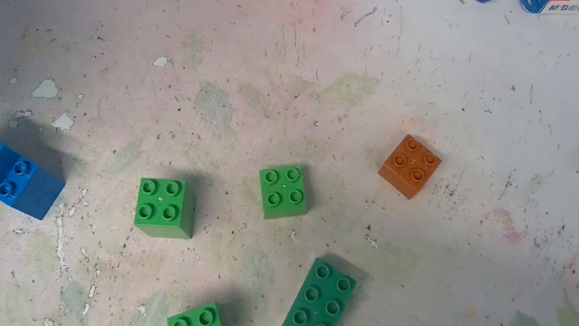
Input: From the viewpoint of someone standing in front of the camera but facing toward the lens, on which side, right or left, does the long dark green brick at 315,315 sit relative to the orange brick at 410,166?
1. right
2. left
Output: 1
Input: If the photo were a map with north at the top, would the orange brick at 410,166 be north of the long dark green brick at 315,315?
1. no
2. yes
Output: 2
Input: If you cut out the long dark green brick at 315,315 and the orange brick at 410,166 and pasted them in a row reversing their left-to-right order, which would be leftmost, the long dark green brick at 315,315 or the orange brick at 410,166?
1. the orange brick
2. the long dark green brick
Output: 1
